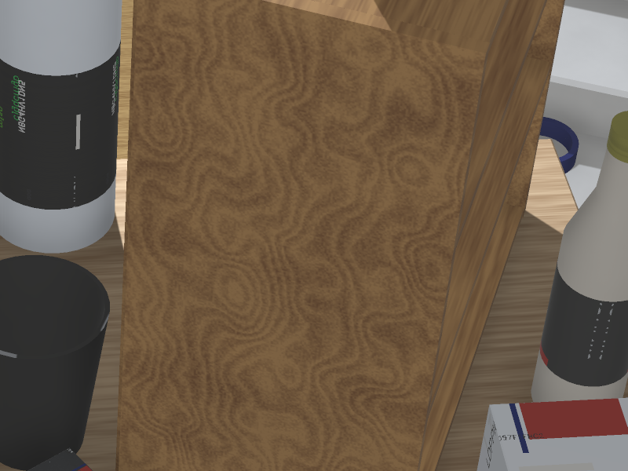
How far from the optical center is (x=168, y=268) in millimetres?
1308

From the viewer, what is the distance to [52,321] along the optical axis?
147.3 cm

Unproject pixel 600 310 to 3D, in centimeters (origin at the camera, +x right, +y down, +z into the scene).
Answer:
(17.9, 4.7, 146.1)

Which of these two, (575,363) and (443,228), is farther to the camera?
(575,363)

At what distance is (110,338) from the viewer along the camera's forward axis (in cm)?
155.9

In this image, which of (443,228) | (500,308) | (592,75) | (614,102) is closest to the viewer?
(443,228)

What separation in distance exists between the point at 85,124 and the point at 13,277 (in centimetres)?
14.5

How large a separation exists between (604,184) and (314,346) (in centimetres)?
22.6

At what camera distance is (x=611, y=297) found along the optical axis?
4.768 feet

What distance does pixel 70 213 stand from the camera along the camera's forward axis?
1596 millimetres

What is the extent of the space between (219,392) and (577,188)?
62.56 inches

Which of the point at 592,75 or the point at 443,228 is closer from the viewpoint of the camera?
the point at 443,228

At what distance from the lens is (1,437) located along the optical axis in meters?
1.446

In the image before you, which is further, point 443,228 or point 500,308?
point 500,308

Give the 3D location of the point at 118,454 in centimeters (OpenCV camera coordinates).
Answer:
(-11.9, 13.3, 142.5)

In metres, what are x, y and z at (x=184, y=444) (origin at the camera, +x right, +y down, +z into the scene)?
(-0.077, 0.125, 1.396)

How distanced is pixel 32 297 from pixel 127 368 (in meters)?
0.122

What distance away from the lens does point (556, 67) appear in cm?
272.3

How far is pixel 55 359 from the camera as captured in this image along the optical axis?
1.386m

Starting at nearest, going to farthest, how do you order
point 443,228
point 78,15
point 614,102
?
point 443,228
point 78,15
point 614,102

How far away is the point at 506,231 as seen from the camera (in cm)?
165.8

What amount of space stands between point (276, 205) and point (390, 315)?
91 millimetres

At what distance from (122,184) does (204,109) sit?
0.458m
